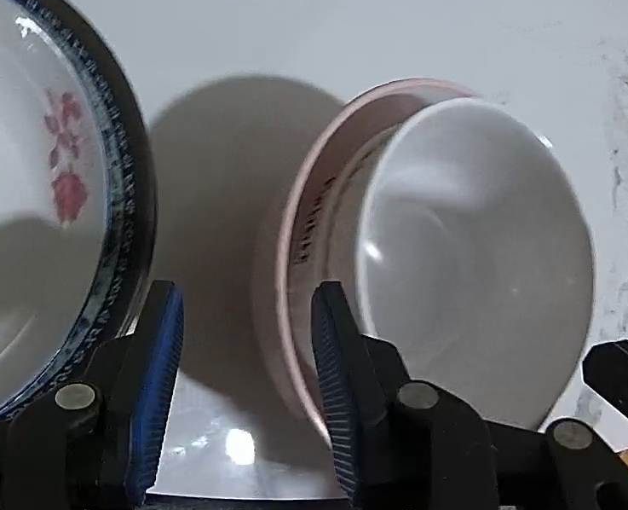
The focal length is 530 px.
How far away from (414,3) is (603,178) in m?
0.222

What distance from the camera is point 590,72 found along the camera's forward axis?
1.333 feet

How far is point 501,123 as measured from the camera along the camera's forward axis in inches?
6.95

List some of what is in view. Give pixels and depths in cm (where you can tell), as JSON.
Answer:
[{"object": "white bowl", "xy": [481, 248], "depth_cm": 21.2}, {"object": "blue-rimmed plate", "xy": [129, 180], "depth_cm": 18.2}, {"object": "pink plate", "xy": [278, 232]}]

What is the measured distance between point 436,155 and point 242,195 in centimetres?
8.9

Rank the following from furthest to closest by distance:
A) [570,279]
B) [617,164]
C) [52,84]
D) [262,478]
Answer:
[617,164]
[262,478]
[570,279]
[52,84]

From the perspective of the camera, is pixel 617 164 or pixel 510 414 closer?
pixel 510 414

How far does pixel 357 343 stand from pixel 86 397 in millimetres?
50

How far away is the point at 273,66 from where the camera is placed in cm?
24.7

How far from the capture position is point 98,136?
0.165 metres

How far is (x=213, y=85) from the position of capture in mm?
230

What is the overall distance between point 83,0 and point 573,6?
43.1cm

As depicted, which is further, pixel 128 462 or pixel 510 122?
pixel 510 122

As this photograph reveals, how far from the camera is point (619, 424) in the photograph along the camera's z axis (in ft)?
1.224

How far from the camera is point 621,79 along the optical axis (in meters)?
0.441

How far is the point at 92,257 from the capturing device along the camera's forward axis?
16.8 centimetres

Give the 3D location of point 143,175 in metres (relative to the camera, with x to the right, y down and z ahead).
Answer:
(-0.063, -0.028, 0.184)

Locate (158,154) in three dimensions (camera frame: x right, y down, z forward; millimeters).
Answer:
(-66, -42, 214)
